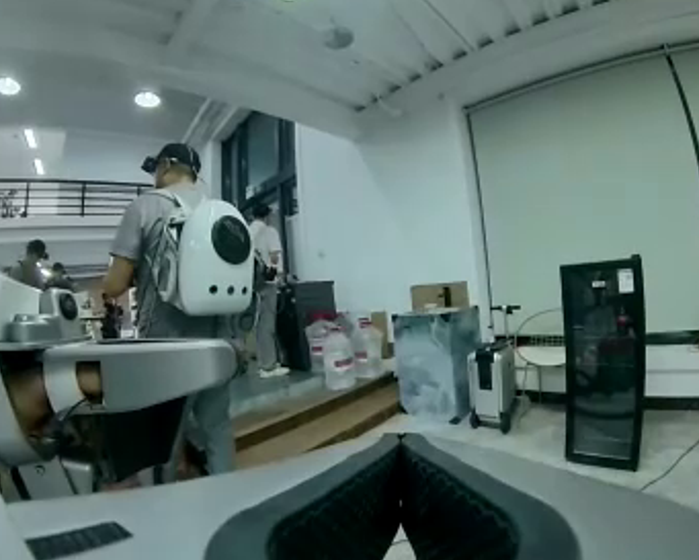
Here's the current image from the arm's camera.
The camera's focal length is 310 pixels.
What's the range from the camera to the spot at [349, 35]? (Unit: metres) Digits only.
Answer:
1.60
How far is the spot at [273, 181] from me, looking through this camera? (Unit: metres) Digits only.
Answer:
5.26
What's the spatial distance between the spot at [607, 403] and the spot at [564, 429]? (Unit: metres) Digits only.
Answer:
0.59
